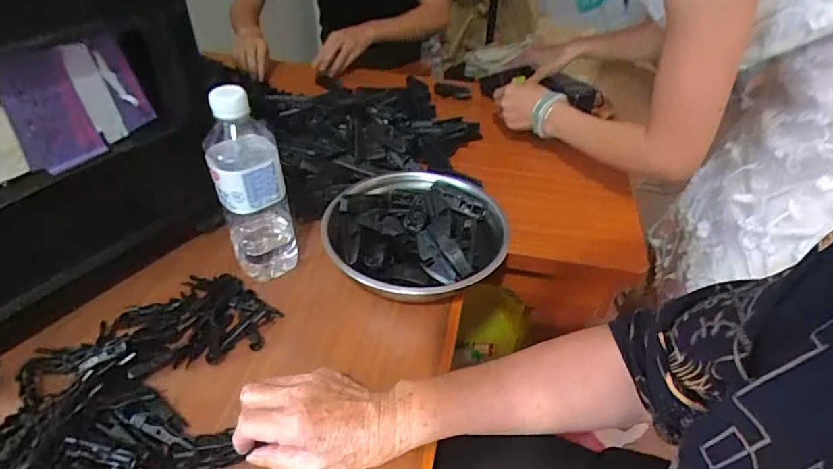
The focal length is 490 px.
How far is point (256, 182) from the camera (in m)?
0.463
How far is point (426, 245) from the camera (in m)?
0.530
